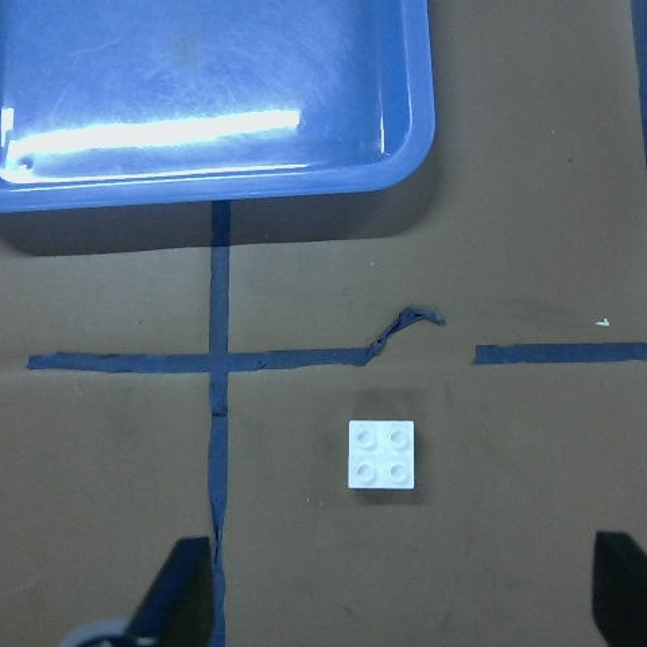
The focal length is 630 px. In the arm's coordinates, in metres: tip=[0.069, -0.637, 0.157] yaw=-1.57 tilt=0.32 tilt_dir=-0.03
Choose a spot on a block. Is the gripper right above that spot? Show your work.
Block: pixel (379, 444)
Spot straight below the gripper: (377, 502)
Error right in the image ≈ 0.001 m
Error up in the image ≈ 0.028 m
Image right, in the arm's axes = (cos(yaw), sin(yaw)) = (cos(-1.57), sin(-1.57)) = (0.001, -1.000)
Image up, in the arm's axes = (-sin(yaw), cos(yaw)) = (1.000, 0.001)
Move = error right × image right + error up × image up = 0.001 × (0.001, -1.000) + 0.028 × (1.000, 0.001) = (0.028, -0.001) m
New position = tip + move = (0.069, -0.637) + (0.028, -0.001) = (0.097, -0.638) m
Distance to move = √(0.028² + (-0.001)²) = 0.028 m
Lined up (within 0.02 m)? 0.028 ≥ 0.02, so no
